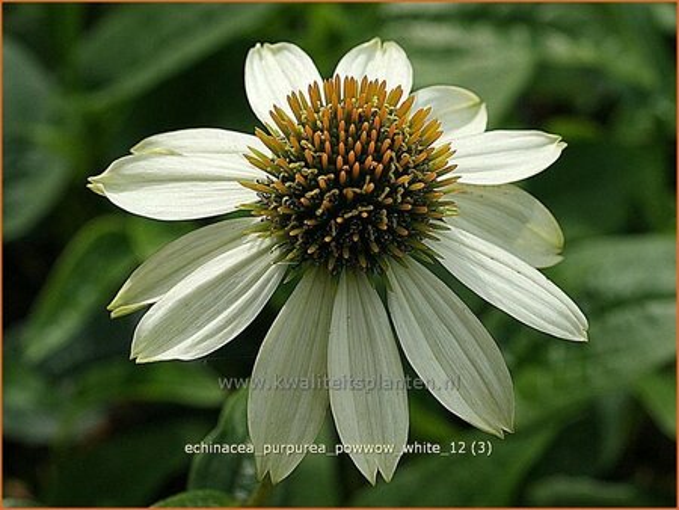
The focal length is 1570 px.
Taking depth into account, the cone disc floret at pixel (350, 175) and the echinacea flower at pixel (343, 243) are 11 millimetres apart.
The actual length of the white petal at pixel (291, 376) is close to 33 millimetres.
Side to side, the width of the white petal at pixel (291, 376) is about 11 millimetres.
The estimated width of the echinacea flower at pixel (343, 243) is 81 millimetres.
